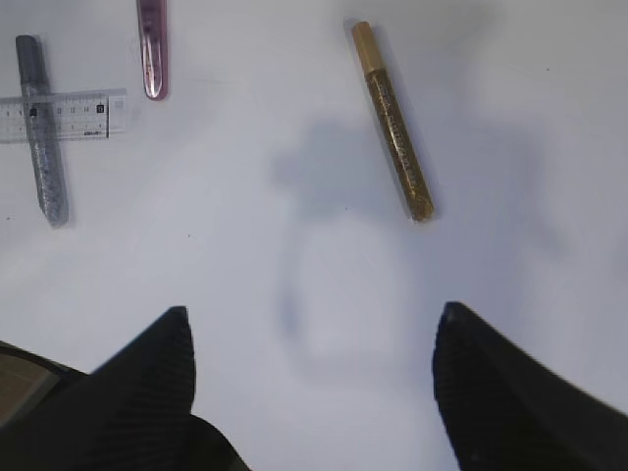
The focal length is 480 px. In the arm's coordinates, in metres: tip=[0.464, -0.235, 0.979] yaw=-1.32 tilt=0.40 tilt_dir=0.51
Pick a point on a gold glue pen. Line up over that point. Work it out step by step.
Gold glue pen: at (393, 121)
Spot straight below the gripper: (337, 243)
Error right in the picture ≈ 0.036 m
Error up in the picture ≈ 0.076 m
Picture right, in the arm's axes = (cos(yaw), sin(yaw)) = (cos(-1.32), sin(-1.32)) = (0.248, -0.969)
Picture up, in the arm's axes = (-sin(yaw), cos(yaw)) = (0.969, 0.248)
Move = error right × picture right + error up × picture up = 0.036 × (0.248, -0.969) + 0.076 × (0.969, 0.248) = (0.083, -0.016) m
Goal = tip + move = (0.464, -0.235) + (0.083, -0.016) = (0.547, -0.251) m
Distance to move = √(0.083² + (-0.016)²) = 0.085 m
Lined up before the move (within 0.02 m)? 0.085 ≥ 0.02, so no
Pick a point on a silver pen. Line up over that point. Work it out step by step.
Silver pen: at (40, 129)
Spot straight below the gripper: (337, 243)
Error right in the picture ≈ -0.193 m
Error up in the picture ≈ 0.074 m
Picture right, in the arm's axes = (cos(yaw), sin(yaw)) = (cos(-1.32), sin(-1.32)) = (0.248, -0.969)
Picture up, in the arm's axes = (-sin(yaw), cos(yaw)) = (0.969, 0.248)
Move = error right × picture right + error up × picture up = -0.193 × (0.248, -0.969) + 0.074 × (0.969, 0.248) = (0.024, 0.205) m
Goal = tip + move = (0.464, -0.235) + (0.024, 0.205) = (0.488, -0.030) m
Distance to move = √(0.024² + 0.205²) = 0.206 m
Lined up before the move (within 0.02 m)? 0.206 ≥ 0.02, so no
